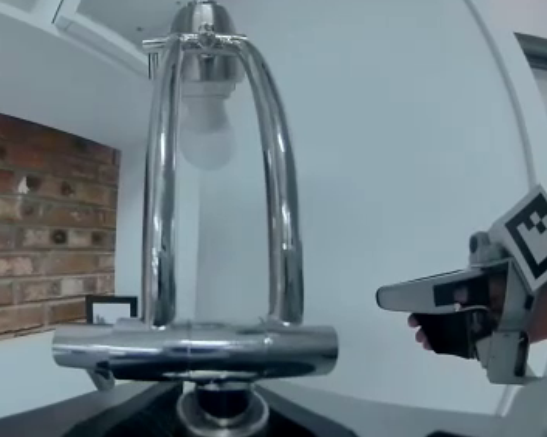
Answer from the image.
I want to know how far the surface at (395, 262) is from the camera. Give it in cm. Return JSON.
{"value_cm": 59.6}
For this image, determine the depth of the surface at (25, 182). Give it in cm. Return JSON.
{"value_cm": 30.4}
Give me the depth of the surface at (127, 152). Give it in cm. Return JSON.
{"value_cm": 48.3}
If I'm looking through this camera, how far away is the surface at (188, 188)? Give it in cm. Return JSON.
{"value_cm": 41.4}
Can you estimate how far the surface at (395, 262) is from the surface at (281, 59)? Give it in cm. Return JSON.
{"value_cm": 70.4}
Could you work out the distance between the surface at (25, 182) and the surface at (323, 161)? Give it in cm. Return JSON.
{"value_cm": 73.2}
i need the depth for the surface at (281, 59)
Give it in cm. Return JSON.
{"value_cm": 75.3}
